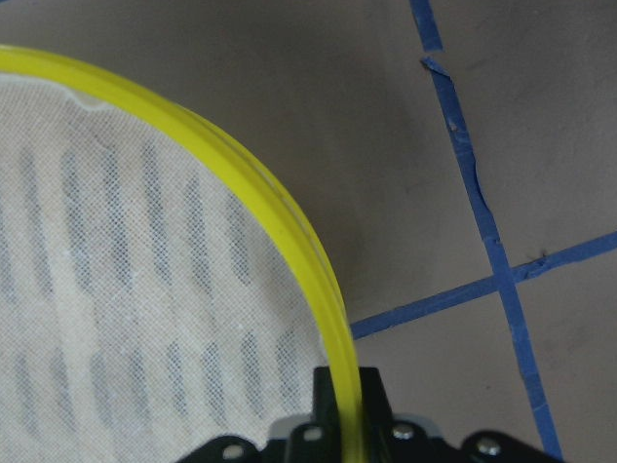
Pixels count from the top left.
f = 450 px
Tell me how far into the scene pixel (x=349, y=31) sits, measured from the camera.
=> 9.4in
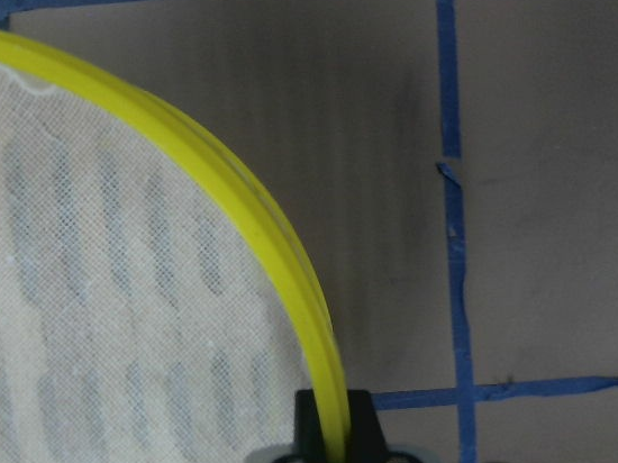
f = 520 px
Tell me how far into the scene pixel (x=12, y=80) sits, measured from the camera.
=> 5.5in
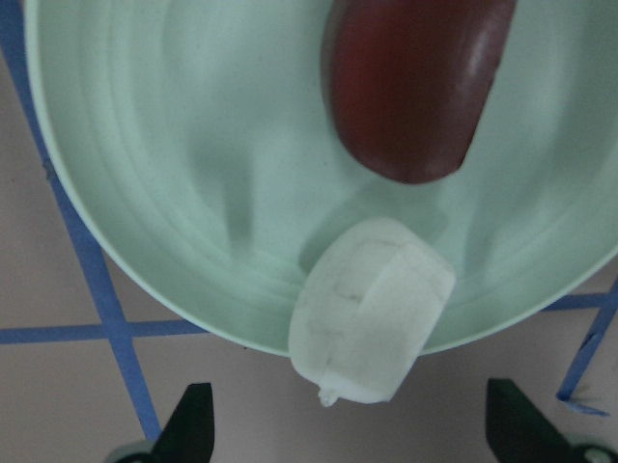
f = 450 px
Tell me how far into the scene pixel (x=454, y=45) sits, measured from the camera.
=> 4.0in
